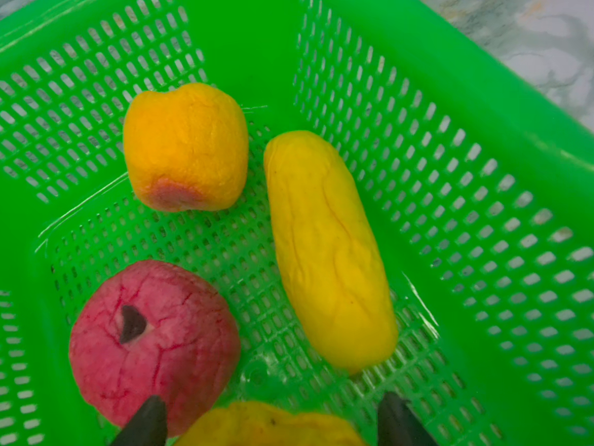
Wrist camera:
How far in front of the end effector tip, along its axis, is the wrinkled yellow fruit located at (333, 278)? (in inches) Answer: ~2.1 inches
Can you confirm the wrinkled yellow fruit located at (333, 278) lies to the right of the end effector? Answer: yes
